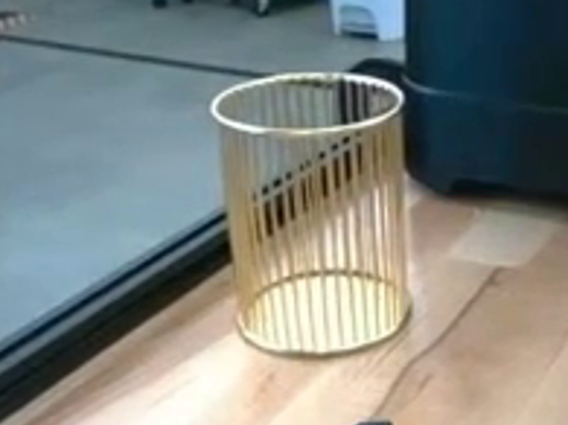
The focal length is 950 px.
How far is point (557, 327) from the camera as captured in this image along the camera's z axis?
1.335ft

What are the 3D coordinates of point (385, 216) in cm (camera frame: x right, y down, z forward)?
(4.7, 0.2, 43.0)

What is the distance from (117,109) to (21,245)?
103.4 cm

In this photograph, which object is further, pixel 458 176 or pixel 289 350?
pixel 458 176

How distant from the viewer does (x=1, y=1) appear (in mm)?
5091

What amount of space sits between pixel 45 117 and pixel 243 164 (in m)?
3.156

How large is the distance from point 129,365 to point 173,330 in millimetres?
31

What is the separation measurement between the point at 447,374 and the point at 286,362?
0.069 m

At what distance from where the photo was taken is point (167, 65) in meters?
3.921

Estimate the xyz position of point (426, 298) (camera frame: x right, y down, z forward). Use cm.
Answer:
(6.8, 4.0, 44.3)

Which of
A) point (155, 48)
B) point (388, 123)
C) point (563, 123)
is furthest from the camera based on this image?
point (155, 48)

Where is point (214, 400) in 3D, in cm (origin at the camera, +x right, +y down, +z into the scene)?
(-2.7, 7.6, 38.8)

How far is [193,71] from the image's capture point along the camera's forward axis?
381.9cm

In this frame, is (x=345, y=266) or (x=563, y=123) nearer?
(x=345, y=266)

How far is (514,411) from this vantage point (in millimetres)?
355

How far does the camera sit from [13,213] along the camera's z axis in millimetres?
2726

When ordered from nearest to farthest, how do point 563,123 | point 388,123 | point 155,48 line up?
point 388,123 → point 563,123 → point 155,48

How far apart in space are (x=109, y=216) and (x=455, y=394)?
2337mm

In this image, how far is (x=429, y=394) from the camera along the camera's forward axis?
37.3cm

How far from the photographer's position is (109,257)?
2.426 metres

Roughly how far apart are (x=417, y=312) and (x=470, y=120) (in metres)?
0.135

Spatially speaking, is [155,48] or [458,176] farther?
[155,48]

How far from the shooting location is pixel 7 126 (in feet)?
11.137
